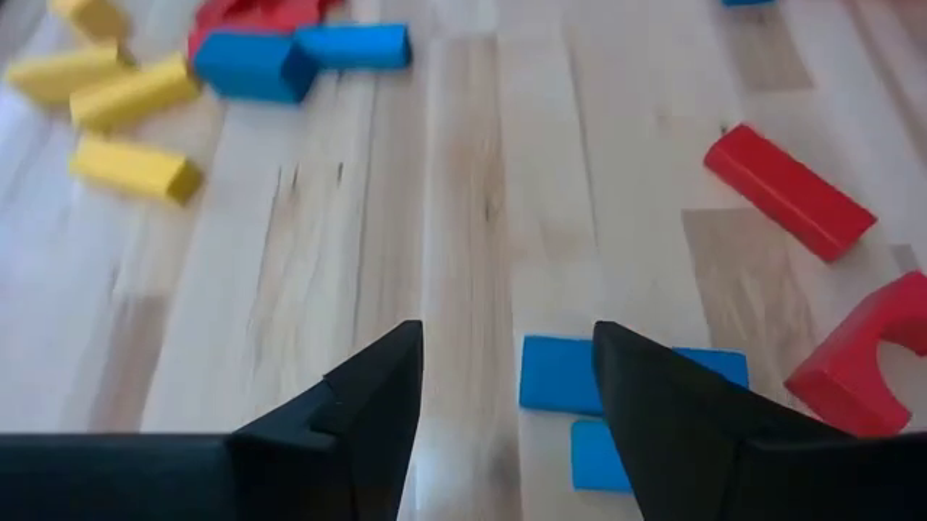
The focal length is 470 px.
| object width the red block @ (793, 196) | 2.8 cm. |
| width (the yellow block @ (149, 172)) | 2.8 cm. |
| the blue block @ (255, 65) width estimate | 3.8 cm. |
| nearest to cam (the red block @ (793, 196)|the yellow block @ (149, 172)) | The red block. |
